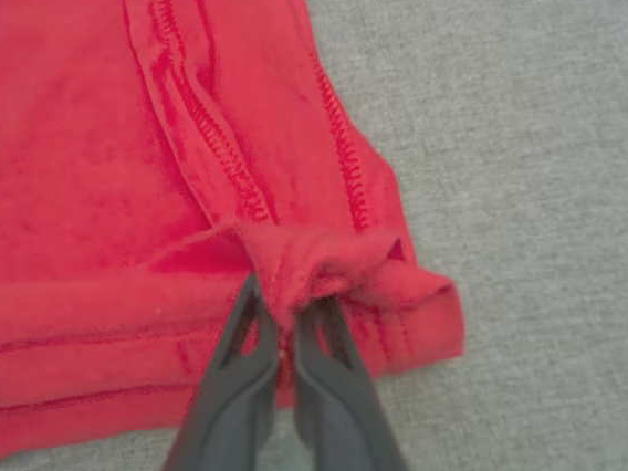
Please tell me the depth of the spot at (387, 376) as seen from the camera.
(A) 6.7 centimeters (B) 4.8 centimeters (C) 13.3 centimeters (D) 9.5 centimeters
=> C
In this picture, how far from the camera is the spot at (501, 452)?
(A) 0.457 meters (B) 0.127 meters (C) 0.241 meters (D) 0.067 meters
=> B
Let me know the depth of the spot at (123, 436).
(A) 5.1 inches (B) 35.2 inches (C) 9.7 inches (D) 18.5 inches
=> A
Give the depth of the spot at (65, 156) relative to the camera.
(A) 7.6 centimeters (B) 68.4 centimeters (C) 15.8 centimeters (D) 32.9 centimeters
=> C
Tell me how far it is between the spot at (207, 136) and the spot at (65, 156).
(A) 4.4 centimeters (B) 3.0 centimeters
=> A
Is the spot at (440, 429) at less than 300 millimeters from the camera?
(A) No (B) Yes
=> B
